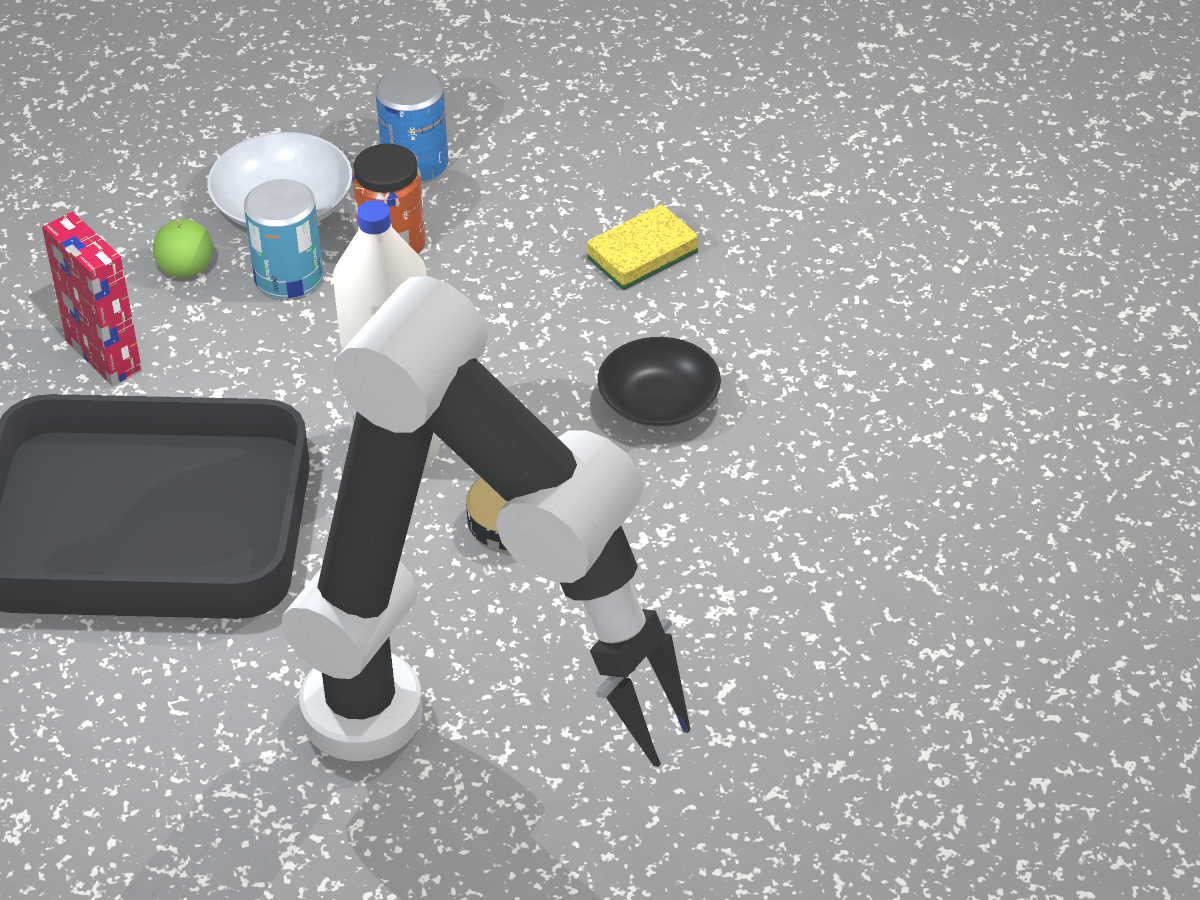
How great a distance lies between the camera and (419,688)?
2523 mm

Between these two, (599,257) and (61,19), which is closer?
(599,257)

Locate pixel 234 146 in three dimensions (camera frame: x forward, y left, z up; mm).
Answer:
(3053, 403, 334)

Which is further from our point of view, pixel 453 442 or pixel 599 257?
pixel 599 257

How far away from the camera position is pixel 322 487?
9.001 feet

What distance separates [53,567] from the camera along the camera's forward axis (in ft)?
8.762

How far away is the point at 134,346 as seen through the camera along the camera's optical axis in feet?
9.298

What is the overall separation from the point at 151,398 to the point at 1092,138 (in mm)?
1095

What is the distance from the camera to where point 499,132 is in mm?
3122

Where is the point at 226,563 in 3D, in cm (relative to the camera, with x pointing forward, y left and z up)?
(267.1, 36.0, -10.9)

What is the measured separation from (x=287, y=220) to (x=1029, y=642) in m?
0.876

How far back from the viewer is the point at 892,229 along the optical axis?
9.837 ft

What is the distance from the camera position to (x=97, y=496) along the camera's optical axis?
8.973 ft

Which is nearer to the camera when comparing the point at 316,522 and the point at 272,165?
the point at 316,522

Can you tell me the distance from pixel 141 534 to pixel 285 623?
33.9 cm

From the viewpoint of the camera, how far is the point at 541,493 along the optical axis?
2.170 meters

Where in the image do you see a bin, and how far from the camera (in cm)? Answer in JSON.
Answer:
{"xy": [149, 505], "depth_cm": 272.6}

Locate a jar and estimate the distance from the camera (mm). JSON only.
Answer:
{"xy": [392, 186], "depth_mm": 2890}

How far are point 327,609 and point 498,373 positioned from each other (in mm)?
535
